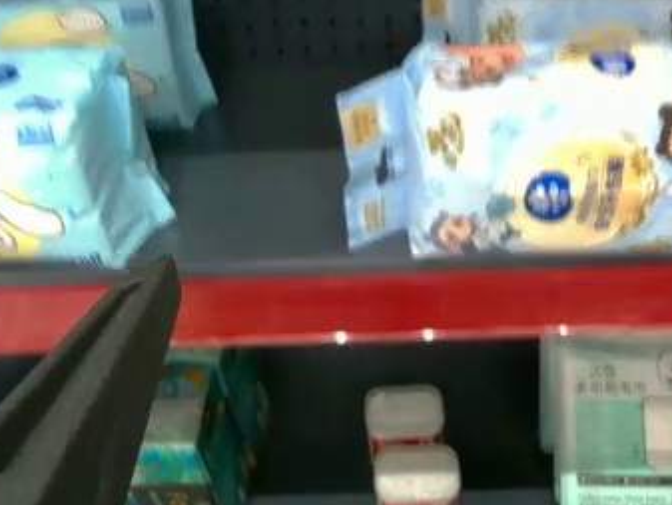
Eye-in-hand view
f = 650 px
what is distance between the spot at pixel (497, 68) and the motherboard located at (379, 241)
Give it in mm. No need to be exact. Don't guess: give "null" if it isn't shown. null
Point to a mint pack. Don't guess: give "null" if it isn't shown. (639, 432)
